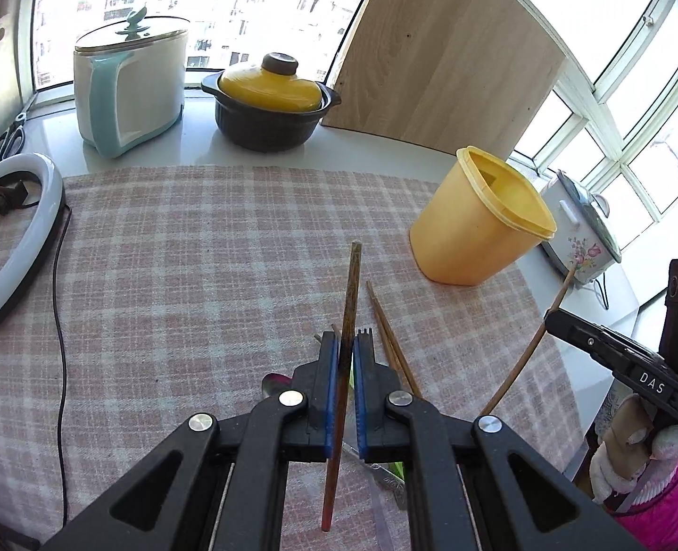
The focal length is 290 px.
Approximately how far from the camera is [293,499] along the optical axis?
0.175 m

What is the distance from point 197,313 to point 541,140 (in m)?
1.223

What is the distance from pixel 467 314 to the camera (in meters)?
0.345

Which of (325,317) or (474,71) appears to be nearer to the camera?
(325,317)

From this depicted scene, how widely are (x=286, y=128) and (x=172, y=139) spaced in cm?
16.2

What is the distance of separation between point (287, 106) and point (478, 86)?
424 millimetres

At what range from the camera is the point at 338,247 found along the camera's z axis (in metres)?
0.321

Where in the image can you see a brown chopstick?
(351, 286)

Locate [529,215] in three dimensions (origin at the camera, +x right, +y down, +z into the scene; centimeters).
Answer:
(25.1, -7.8, 31.7)

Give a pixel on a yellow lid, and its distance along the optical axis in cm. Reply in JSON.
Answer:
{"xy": [268, 103], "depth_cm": 29.7}

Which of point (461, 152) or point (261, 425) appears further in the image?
point (461, 152)

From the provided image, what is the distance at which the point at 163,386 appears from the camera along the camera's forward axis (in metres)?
0.185

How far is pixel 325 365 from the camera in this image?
0.320 feet

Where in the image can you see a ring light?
(7,234)

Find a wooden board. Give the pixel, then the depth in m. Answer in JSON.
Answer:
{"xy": [441, 60], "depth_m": 0.394}

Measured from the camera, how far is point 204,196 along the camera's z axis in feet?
0.949

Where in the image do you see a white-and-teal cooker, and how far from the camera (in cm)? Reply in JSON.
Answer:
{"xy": [130, 93], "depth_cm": 20.9}

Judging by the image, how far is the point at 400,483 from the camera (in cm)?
20.7

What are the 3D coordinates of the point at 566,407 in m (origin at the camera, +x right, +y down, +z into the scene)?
(0.362, 0.215, 0.323)

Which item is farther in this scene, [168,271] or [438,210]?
[438,210]

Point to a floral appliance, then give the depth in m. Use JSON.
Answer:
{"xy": [582, 234], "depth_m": 0.438}

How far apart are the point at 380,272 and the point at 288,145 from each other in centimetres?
21.7

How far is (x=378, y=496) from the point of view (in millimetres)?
195
